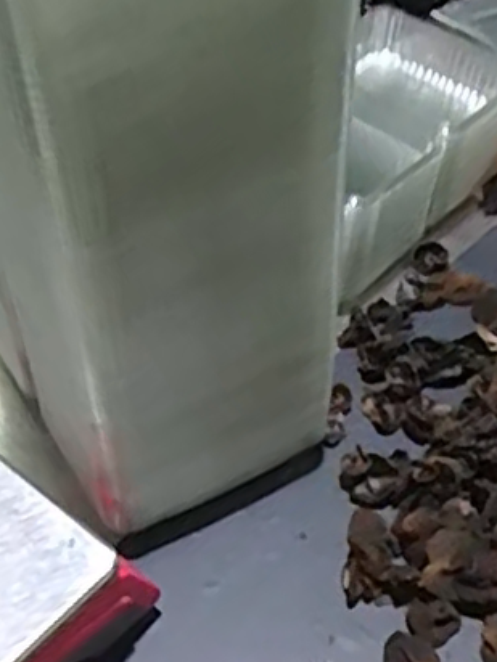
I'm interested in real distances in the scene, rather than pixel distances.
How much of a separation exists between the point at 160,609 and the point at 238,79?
1.111 ft

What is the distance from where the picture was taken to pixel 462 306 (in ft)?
2.569

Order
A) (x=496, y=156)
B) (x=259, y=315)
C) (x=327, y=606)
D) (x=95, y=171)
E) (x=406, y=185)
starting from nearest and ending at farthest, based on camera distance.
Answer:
1. (x=95, y=171)
2. (x=259, y=315)
3. (x=327, y=606)
4. (x=406, y=185)
5. (x=496, y=156)

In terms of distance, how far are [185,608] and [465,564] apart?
18.0cm

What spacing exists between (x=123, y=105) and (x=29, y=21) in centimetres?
6.0

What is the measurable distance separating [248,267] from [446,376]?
0.275 meters

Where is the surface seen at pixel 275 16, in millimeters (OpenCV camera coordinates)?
(12, -138, 404)

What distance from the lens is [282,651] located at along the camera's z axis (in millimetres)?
569

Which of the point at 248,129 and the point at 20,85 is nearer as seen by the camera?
the point at 20,85

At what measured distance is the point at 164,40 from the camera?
383 millimetres

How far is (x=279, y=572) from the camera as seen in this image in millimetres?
607

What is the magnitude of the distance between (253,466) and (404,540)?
0.367 feet

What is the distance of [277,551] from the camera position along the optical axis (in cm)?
61.8

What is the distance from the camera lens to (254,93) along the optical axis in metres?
0.419

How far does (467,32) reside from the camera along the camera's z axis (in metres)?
0.889

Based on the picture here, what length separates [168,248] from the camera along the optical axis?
0.452 metres

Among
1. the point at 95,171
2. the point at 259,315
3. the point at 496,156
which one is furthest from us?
the point at 496,156

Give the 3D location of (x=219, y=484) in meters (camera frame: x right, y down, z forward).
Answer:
(-0.020, 0.102, 0.601)

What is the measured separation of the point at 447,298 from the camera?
775 millimetres

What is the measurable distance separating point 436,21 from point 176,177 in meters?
0.554

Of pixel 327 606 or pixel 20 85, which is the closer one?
pixel 20 85

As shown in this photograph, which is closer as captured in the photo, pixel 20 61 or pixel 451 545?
pixel 20 61

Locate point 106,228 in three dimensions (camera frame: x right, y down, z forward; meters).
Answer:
(-0.066, -0.048, 0.424)
